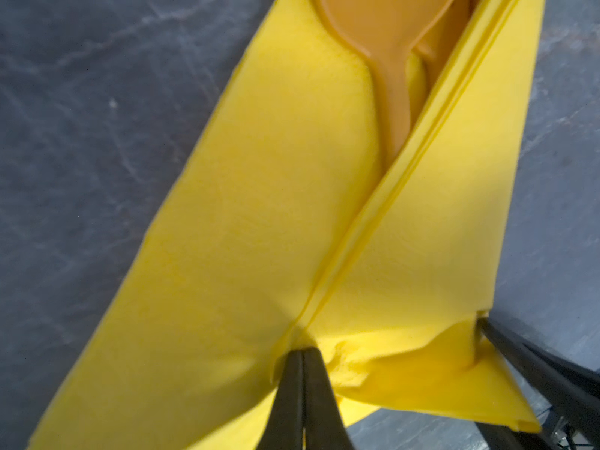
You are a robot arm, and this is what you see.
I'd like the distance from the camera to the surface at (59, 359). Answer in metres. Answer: 0.065 m.
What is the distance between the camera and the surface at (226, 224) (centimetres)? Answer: 6.7 cm.
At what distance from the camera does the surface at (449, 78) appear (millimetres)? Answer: 69 mm.
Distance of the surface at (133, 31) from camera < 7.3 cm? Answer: Yes.
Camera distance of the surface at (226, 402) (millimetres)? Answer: 85 mm.
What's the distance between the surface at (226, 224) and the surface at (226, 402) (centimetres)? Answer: 5.9 cm.
